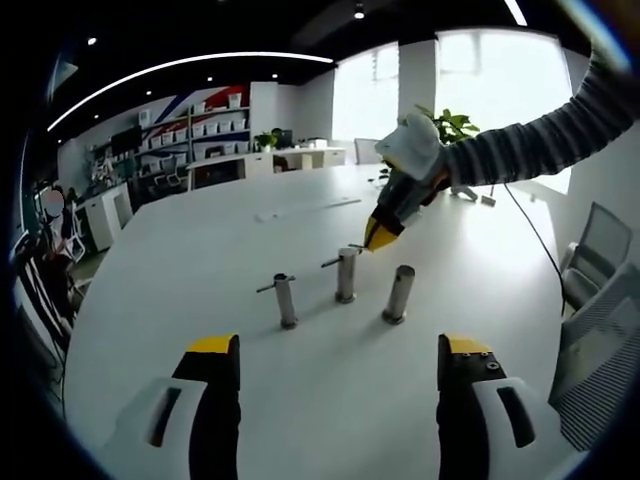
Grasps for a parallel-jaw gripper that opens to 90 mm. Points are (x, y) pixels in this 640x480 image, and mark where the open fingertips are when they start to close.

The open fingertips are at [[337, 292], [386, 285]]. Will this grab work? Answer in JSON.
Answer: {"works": false, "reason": "finger_hits_object"}

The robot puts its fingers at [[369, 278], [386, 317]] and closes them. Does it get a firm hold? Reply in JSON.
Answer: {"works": false, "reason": "slips"}

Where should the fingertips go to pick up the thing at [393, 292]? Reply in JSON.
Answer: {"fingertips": [[382, 306], [413, 284]]}

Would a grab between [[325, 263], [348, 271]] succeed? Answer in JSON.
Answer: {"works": false, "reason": "finger_hits_object"}

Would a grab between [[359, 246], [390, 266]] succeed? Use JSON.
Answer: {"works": false, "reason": "misses"}

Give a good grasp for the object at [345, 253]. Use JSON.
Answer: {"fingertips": [[335, 269], [357, 279]]}

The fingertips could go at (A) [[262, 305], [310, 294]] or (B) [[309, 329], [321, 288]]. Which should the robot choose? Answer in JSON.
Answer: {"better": "A", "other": "misses"}

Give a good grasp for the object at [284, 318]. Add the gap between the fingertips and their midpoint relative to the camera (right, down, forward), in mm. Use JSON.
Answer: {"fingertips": [[273, 321], [293, 283]], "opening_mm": 55, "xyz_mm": [-48, 55, 198]}

